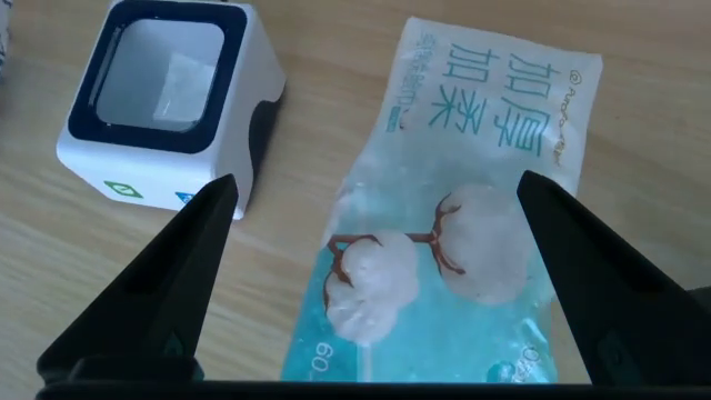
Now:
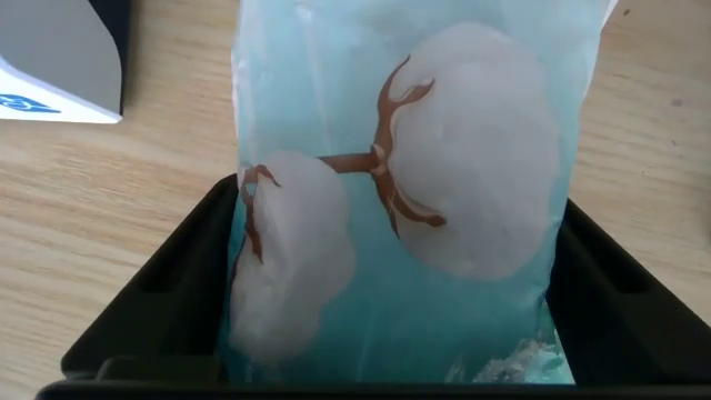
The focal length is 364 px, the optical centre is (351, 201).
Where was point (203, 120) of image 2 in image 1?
[295, 224]
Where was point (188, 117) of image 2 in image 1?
[285, 220]
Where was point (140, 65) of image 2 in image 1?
[262, 186]
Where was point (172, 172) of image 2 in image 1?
[267, 255]
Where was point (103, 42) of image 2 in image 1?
[250, 172]
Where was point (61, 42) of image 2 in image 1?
[236, 170]
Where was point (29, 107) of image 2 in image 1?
hidden
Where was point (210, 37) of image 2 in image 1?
[309, 176]
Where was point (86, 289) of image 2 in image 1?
hidden
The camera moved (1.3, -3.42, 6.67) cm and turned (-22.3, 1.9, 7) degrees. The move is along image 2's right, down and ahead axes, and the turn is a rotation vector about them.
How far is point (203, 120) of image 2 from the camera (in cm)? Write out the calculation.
In image 1: (295, 224)
Lens distortion: small
Without the rotation = (295, 224) rotated by (22.3, -1.9, -7) degrees = (274, 86)
Parallax in x = 274 - 203 = 71 px
Pixels from centre = 274 - 351 = -77 px
Depth = (focal length × move right - pixels from centre × move ahead) / parallax = (364 × 1.3 - (-77) × 6.67) / 71 = (473.2 - (-513.59)) / 71 = 986.79 / 71 = 13.9 cm
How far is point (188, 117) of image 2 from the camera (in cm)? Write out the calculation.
In image 1: (285, 220)
Lens distortion: small
Without the rotation = (285, 220) rotated by (22.3, -1.9, -7) degrees = (262, 83)
Parallax in x = 262 - 188 = 74 px
Pixels from centre = 262 - 351 = -89 px
Depth = (focal length × move right - pixels from centre × move ahead) / parallax = (364 × 1.3 - (-89) × 6.67) / 74 = (473.2 - (-593.63)) / 74 = 1066.83 / 74 = 14.4 cm
